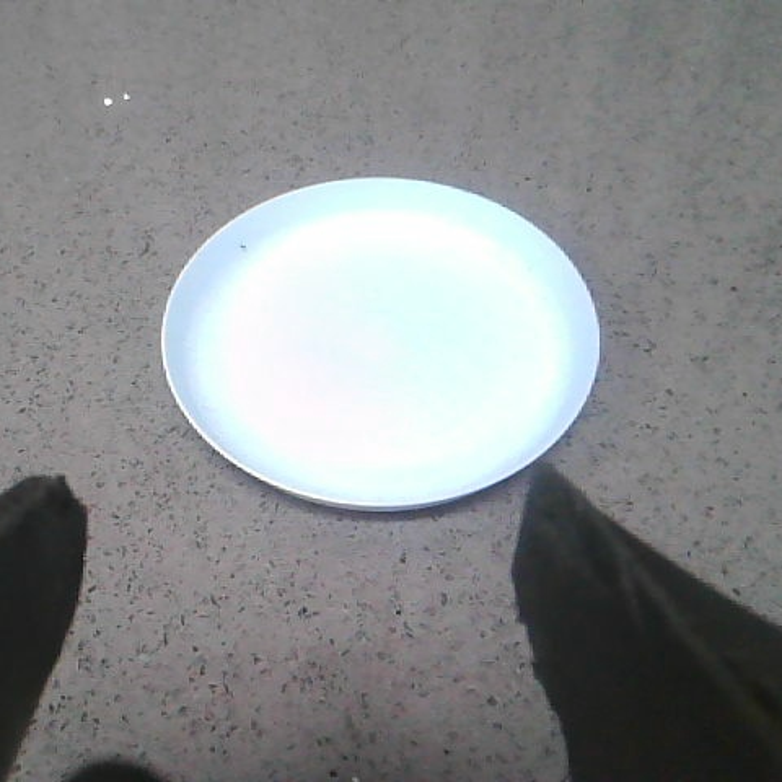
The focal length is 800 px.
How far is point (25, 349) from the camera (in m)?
0.368
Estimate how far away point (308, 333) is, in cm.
36.5
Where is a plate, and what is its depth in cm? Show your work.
Position in the image: (382, 338)
Edges: (162, 344), (600, 344)
Apparent size = 600 - 162 = 438 px
Actual size ≈ 18.2 cm
Distance = focal length * actual size / apparent size = 800 * 18.2 / 438 = 33.2 cm
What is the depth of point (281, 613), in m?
0.282
